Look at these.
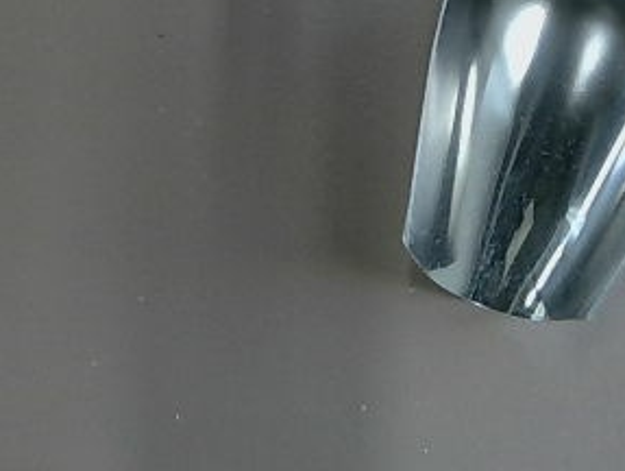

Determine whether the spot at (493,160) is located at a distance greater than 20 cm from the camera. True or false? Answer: True.
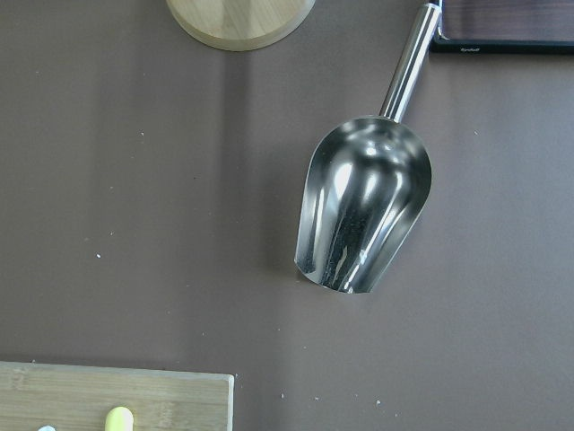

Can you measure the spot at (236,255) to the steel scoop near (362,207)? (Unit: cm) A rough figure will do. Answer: ~12 cm.
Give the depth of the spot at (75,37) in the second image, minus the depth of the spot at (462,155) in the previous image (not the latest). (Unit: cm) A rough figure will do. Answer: 6 cm.
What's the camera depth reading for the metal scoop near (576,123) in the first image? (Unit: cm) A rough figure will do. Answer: ~33 cm.
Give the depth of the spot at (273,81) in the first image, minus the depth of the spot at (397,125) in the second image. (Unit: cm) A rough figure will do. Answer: 5 cm.
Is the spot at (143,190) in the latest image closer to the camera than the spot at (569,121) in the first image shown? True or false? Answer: False.
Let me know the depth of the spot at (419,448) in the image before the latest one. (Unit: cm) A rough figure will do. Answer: ~37 cm.
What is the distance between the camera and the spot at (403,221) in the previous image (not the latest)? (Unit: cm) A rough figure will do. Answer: ~37 cm.
